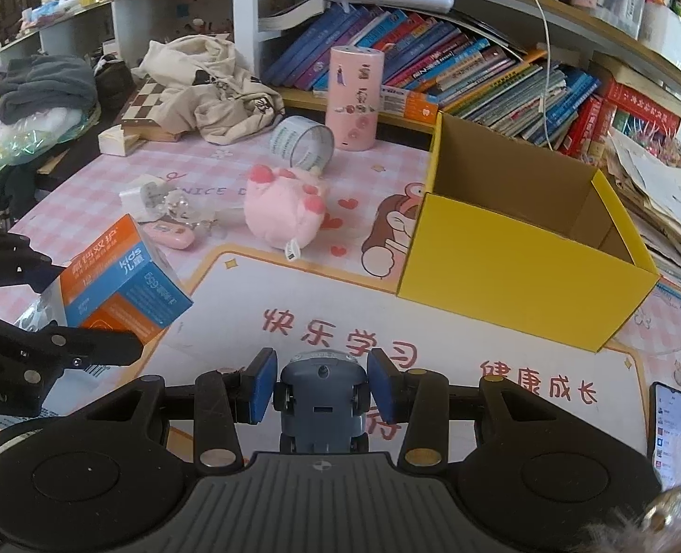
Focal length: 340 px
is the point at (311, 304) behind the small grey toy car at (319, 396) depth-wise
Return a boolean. True
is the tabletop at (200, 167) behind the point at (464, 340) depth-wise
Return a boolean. True
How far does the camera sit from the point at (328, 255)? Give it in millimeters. 364 millimeters.
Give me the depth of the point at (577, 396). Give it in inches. 10.4 inches.
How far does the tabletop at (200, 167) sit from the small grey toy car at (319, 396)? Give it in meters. 0.451 meters.
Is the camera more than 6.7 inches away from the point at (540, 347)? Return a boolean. True
